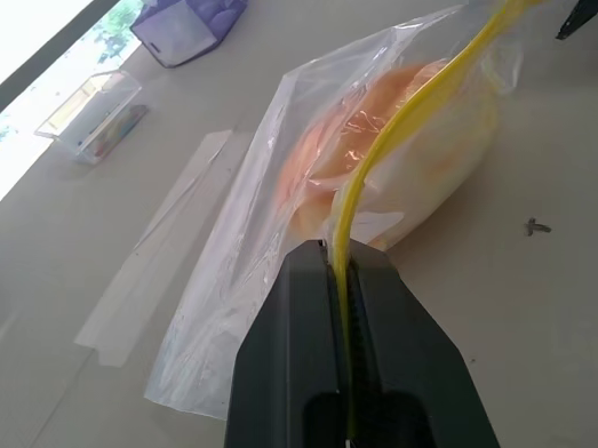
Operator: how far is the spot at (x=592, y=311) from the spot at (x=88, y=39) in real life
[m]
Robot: 0.910 m.
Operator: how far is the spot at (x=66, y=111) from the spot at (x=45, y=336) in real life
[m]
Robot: 0.301 m.
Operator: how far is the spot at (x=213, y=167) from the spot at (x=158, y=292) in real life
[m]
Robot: 0.100 m.
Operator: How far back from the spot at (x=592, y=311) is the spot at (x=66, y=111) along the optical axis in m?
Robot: 0.362 m.
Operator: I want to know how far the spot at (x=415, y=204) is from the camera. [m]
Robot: 0.158 m.
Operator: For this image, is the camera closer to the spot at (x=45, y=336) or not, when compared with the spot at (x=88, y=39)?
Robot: Yes.
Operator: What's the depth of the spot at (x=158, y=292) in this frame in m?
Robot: 0.251 m.
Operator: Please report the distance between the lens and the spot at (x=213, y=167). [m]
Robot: 0.311 m.
